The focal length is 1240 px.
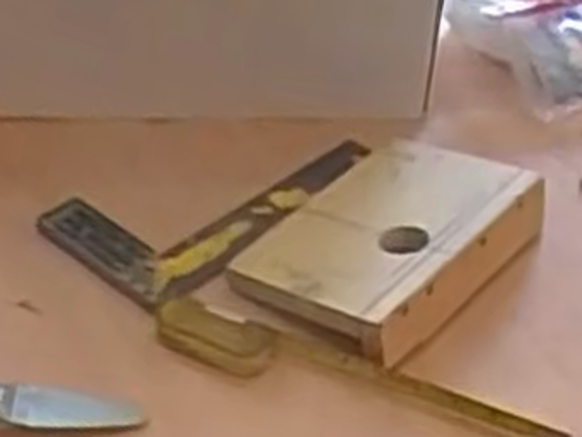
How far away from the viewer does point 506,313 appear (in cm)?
89.7

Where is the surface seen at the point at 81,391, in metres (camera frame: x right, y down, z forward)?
(-0.136, 0.112, 0.797)

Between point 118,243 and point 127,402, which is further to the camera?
point 118,243

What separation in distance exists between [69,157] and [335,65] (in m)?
0.23

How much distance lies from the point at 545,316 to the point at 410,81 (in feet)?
0.78

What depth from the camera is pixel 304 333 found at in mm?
829

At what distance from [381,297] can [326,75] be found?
24.7 centimetres

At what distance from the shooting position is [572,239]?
37.88 inches

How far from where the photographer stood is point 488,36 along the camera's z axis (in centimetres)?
112.2

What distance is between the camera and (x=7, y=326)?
861 millimetres

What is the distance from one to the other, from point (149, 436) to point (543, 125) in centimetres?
44.5

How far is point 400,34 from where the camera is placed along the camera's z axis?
3.224 feet

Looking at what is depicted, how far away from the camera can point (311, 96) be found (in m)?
1.02

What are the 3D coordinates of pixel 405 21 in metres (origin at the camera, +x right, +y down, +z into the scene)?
(0.088, -0.153, 0.975)

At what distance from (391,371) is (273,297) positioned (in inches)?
3.97

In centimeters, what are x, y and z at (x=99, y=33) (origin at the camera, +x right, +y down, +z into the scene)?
(-15.4, -14.9, 99.4)

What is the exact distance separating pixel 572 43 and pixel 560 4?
5.5cm

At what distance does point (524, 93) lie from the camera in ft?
3.51

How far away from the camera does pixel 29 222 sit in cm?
93.1
